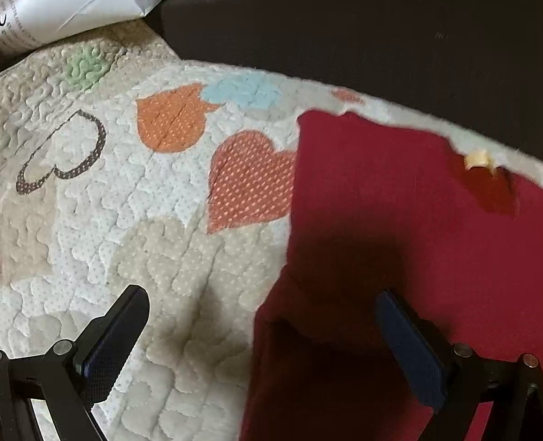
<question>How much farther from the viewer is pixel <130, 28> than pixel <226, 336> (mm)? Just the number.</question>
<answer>168</answer>
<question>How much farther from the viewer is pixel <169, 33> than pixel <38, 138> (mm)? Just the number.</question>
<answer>110</answer>
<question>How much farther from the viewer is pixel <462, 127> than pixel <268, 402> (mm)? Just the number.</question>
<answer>173</answer>
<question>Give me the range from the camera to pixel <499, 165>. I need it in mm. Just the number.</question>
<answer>251</answer>
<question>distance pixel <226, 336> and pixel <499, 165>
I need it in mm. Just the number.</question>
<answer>346</answer>
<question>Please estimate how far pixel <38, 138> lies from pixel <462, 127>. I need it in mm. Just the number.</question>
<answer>532</answer>
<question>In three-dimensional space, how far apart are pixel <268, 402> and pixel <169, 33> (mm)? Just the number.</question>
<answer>468</answer>
